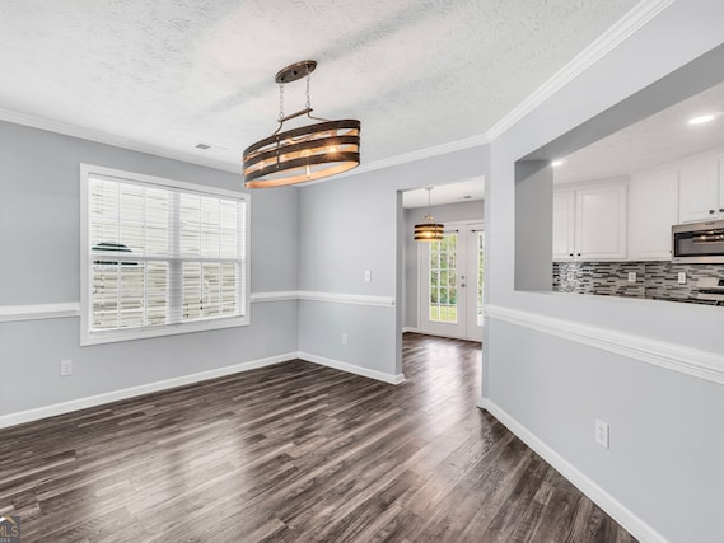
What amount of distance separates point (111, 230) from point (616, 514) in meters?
4.46

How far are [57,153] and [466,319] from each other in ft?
20.7

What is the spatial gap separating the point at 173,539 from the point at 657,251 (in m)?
5.49

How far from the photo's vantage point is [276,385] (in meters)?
4.04

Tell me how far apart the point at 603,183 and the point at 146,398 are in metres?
6.11

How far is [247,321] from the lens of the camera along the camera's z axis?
4.64m

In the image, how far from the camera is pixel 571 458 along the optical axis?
92.0 inches

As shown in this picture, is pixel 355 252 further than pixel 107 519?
Yes

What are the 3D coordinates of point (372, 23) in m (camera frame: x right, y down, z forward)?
(0.05, -1.27, 1.86)

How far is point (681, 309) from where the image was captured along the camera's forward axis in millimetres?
1652

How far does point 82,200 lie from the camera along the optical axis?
3.26 m

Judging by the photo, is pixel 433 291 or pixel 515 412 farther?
pixel 433 291

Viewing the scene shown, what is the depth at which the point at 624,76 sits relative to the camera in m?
1.92

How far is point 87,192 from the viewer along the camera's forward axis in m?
3.30

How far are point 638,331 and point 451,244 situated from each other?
17.3ft

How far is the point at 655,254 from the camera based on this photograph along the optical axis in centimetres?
453

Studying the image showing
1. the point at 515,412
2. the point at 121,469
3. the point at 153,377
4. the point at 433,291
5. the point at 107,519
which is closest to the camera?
the point at 107,519

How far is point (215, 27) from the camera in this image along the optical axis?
6.09 feet

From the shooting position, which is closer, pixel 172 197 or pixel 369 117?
pixel 369 117

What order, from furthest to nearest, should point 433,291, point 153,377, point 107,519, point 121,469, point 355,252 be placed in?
point 433,291
point 355,252
point 153,377
point 121,469
point 107,519

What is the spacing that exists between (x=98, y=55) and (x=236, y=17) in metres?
0.99

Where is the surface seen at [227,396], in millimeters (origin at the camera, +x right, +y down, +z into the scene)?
(-1412, 1301, 3702)

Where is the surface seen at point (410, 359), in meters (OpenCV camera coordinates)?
(0.70, 1.30, 5.37)
